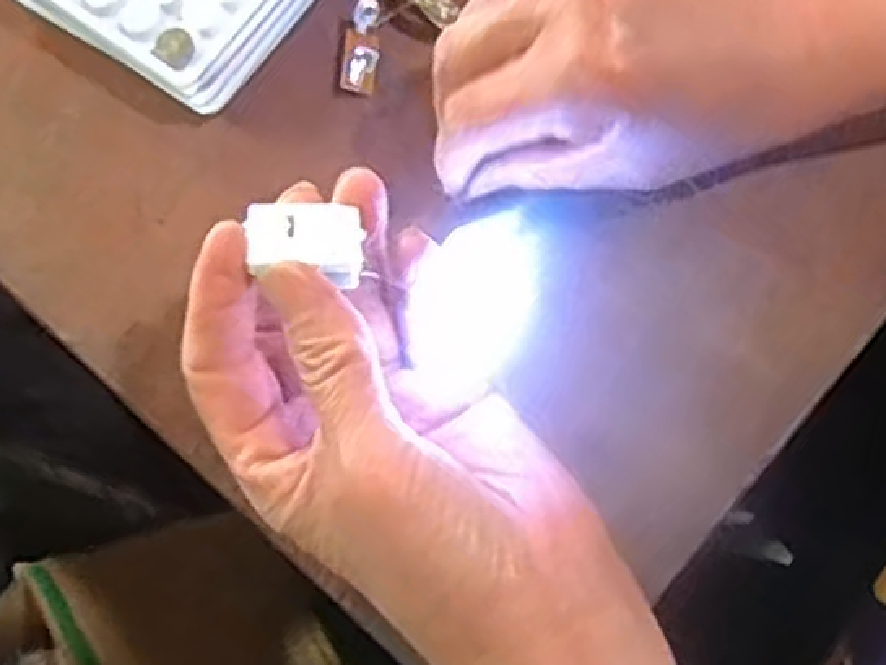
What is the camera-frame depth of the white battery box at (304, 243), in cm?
25.6
